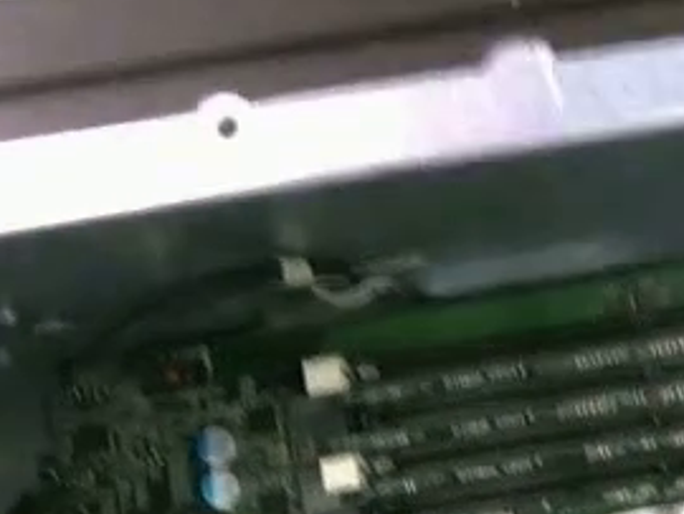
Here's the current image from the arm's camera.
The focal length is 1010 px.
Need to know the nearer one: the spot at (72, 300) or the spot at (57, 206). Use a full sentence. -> Of the two, the spot at (72, 300) and the spot at (57, 206), the one nearest the camera is the spot at (57, 206).
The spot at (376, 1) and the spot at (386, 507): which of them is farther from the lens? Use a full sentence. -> Comparing how far the spot at (376, 1) and the spot at (386, 507) are from the camera, the farther is the spot at (386, 507).
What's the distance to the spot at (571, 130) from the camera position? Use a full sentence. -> The range from the camera to the spot at (571, 130) is 7.7 centimeters.
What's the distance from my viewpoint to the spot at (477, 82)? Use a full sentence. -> The distance between the lens and the spot at (477, 82) is 7.8 centimeters.
